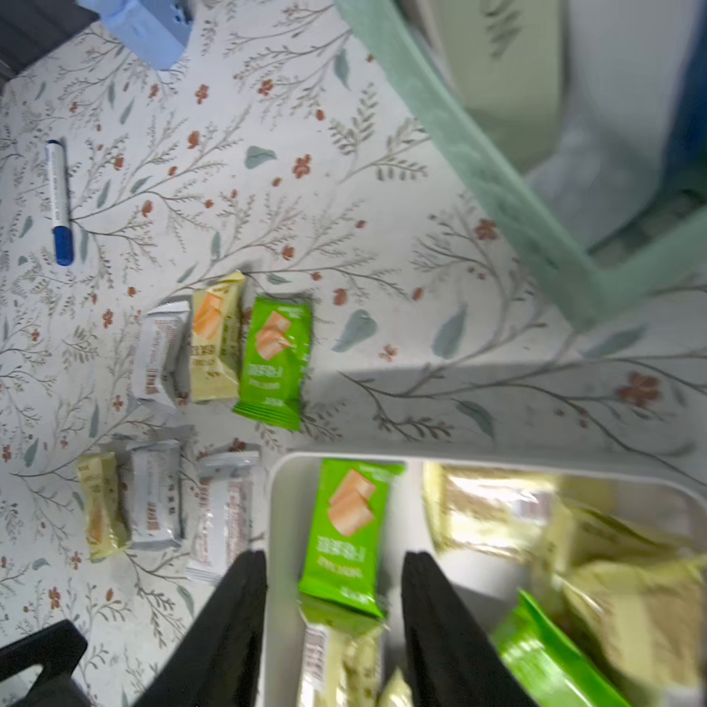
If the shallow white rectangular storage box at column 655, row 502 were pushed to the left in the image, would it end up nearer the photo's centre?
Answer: yes
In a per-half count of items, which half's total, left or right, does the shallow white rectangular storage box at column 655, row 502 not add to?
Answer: left
